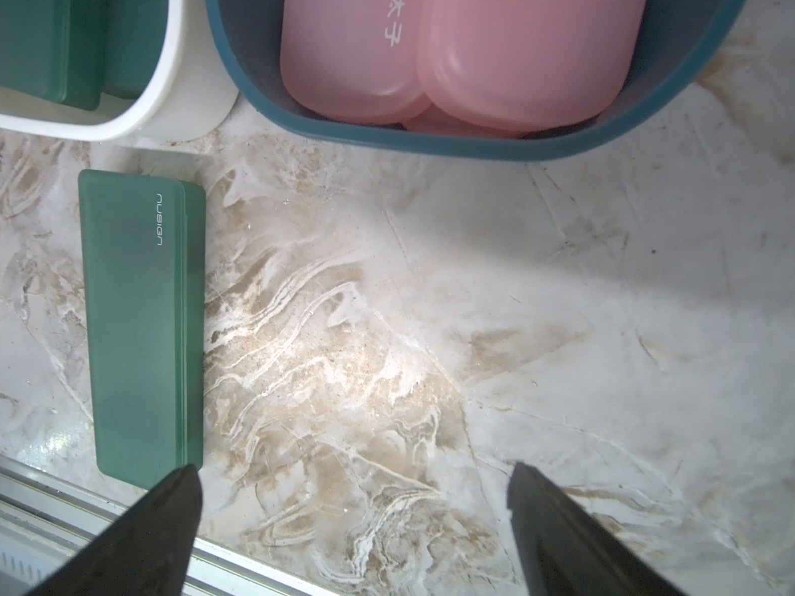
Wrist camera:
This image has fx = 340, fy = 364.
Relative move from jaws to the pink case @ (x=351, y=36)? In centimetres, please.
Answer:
Left by 0.3 cm, up by 11.3 cm and forward by 10.0 cm.
